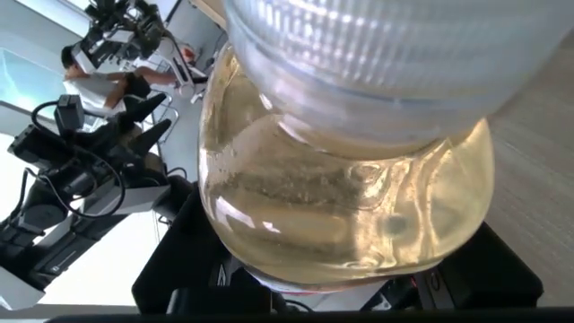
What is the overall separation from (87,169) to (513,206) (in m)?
0.628

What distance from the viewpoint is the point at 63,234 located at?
1.751 ft

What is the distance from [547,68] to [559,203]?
0.575 ft

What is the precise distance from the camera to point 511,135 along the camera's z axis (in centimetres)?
37.0

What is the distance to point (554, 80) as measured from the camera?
1.186ft

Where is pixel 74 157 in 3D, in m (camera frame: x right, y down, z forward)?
(-0.359, -0.003, 0.492)

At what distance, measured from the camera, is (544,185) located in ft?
1.076

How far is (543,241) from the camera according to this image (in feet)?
1.018

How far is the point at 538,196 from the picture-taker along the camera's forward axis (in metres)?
0.328

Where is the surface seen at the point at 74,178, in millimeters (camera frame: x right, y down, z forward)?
(-362, 33, 496)

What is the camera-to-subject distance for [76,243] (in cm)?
53.4

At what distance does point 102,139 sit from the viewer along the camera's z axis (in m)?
0.508

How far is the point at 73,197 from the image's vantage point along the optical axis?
50.3 cm

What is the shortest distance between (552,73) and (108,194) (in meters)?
0.688

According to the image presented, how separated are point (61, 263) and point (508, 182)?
2.391 ft

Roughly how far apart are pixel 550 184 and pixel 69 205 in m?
0.693

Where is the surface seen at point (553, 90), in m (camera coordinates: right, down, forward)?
(0.328, -0.084, 0.358)
